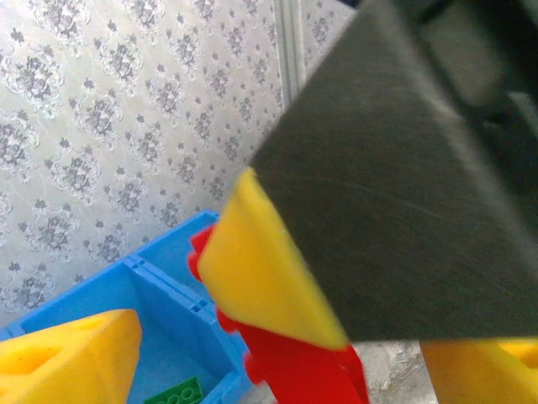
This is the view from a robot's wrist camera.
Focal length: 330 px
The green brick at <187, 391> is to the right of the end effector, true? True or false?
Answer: false
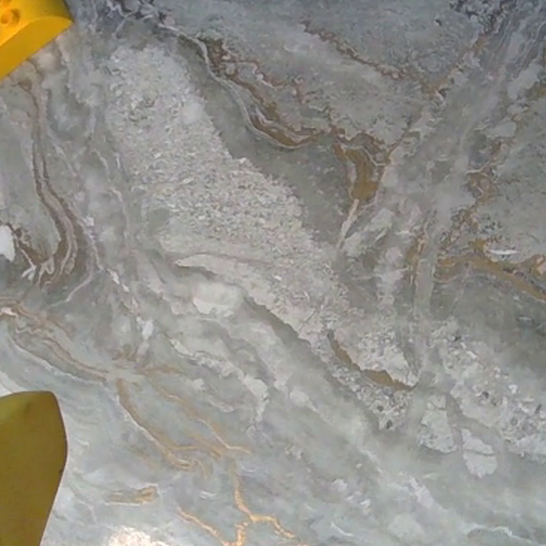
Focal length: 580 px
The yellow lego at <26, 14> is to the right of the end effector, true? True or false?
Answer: false
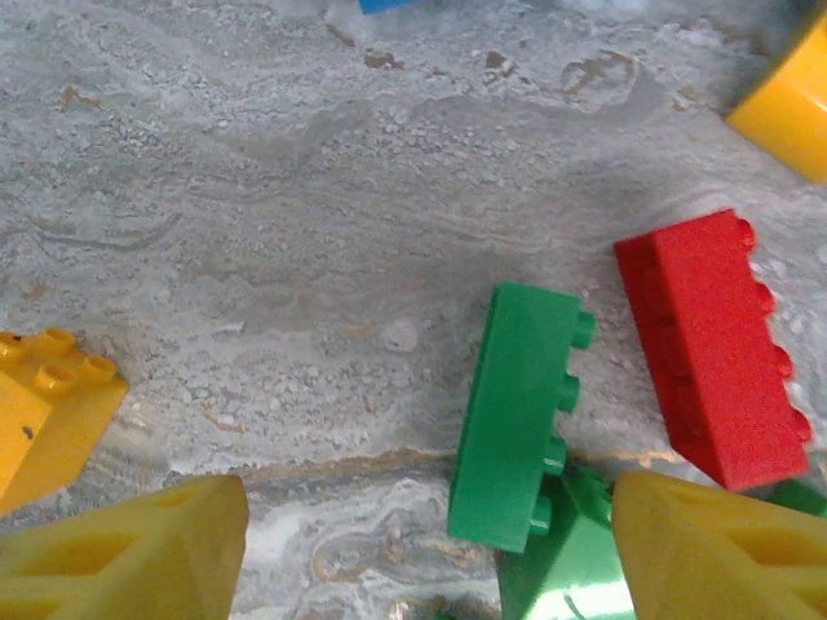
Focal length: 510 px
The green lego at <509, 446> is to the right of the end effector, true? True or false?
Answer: true
